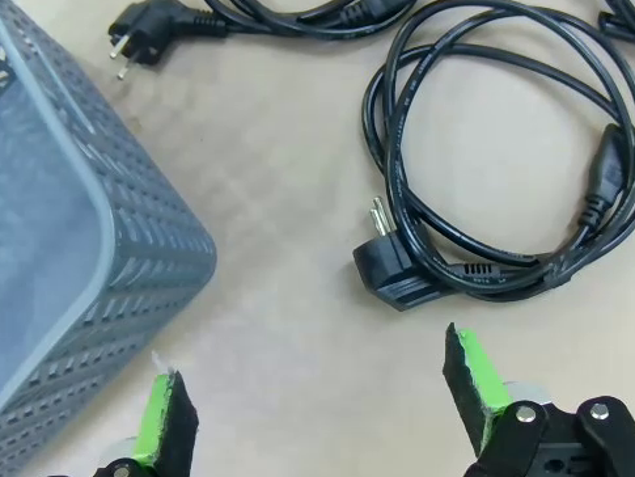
Where along the depth axis is point (x=365, y=427), counting from the camera? Tell me briefly. Roughly 23.4 centimetres.
How far from the camera would you say point (x=13, y=288) is? Tell me briefly. Roughly 26.1 centimetres.
the depth at point (x=310, y=346)? Answer in a sentence. The depth is 24.1 centimetres.
I'm checking: point (x=413, y=70) further than 47 centimetres from the camera? no
What's the distance from my viewpoint to point (x=398, y=383)? Tell me briefly. Around 23.4 centimetres.
In this picture, how far from the camera is point (x=240, y=180)? Answer in a sentence. It's roughly 25.1 centimetres from the lens.
what depth is point (x=574, y=354) at
Tell me briefly. 22.5 centimetres.
